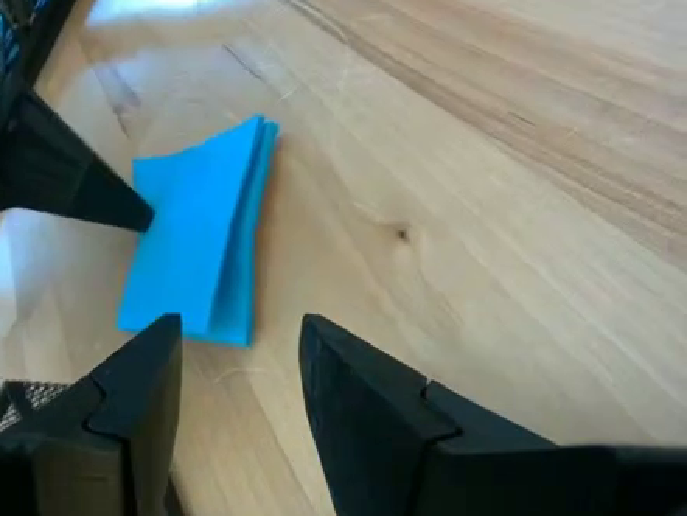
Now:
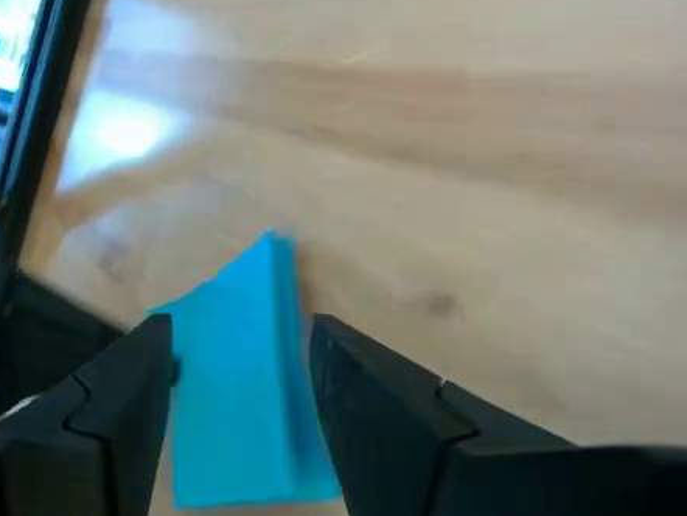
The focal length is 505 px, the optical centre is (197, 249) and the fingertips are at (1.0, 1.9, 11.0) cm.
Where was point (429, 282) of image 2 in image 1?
[395, 207]
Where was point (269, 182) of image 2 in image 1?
[286, 74]
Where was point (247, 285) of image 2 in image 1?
[227, 157]
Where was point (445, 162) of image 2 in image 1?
[449, 104]
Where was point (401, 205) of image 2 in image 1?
[396, 132]
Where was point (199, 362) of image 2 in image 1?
[166, 217]
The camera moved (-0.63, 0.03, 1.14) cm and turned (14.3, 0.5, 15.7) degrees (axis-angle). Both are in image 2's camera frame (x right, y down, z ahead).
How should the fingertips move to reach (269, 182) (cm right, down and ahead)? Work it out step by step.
Match in image 1: (286, 74)
Lens distortion: small
Corrected for the turn = (286, 74) rotated by (-14.3, -0.5, -15.7) degrees = (245, 190)
Parallax in x = 245 − 269 = -24 px
Pixels from centre = 245 − 197 = 48 px
Depth = (focal length × move right − pixels from centre × move ahead) / parallax = (505 × (-0.63) − 48 × 1.14) / (-24) = (-318.15 − 54.72) / (-24) = -372.87 / (-24) = 15.5 cm
Right of the camera = (x − centre x) × depth / focal length = (269 − 197) × 15.5 / 505 = 2.2 cm
Down from the camera = (y − centre y) × depth / focal length = (182 − 249) × 15.5 / 505 = -2.1 cm
Offset = (right, down, depth) − fingertips = (2.2, -2.1, 15.5) − (1.0, 1.9, 11.0) = (1.2, -4.0, 4.5) cm
Between the fingers? no
